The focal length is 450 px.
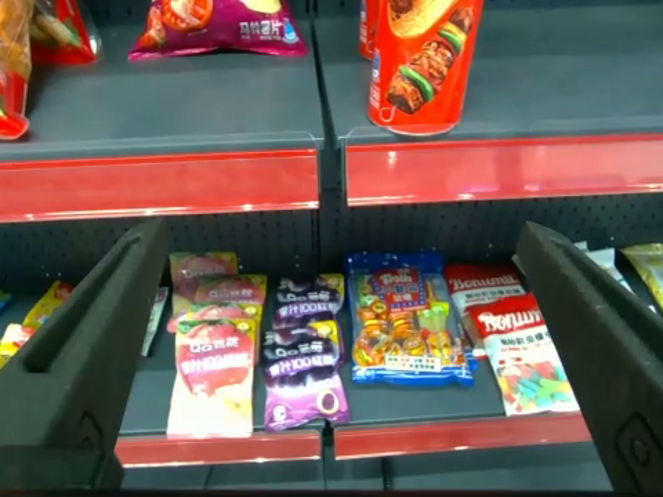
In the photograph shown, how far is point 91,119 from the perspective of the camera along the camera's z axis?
32.2 centimetres

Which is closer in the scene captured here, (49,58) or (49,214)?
(49,214)

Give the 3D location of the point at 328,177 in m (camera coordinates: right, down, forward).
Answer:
(-0.003, -0.048, 0.309)

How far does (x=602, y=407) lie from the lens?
95 mm

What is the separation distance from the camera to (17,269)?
0.74 meters

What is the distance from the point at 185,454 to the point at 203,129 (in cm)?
44.9

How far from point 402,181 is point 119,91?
247 millimetres

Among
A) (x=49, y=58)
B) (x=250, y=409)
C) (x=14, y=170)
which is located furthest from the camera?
(x=250, y=409)

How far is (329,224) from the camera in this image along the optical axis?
0.73 m

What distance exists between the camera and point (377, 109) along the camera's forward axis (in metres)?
0.31

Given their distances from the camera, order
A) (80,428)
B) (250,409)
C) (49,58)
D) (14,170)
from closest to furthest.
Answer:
(80,428) < (14,170) < (49,58) < (250,409)

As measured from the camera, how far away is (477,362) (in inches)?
25.18

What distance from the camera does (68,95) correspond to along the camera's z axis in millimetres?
360

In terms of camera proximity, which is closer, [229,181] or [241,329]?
[229,181]

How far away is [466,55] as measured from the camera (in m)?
0.28

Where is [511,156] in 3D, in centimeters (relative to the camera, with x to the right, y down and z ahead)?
(11.8, -6.0, 30.0)

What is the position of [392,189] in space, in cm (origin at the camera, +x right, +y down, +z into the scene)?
(4.1, -3.9, 30.2)

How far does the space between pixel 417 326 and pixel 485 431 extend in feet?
0.53

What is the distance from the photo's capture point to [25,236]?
2.276ft

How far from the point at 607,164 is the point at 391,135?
14.7 centimetres

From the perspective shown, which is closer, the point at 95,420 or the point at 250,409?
the point at 95,420

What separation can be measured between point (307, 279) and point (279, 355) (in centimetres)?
15.6
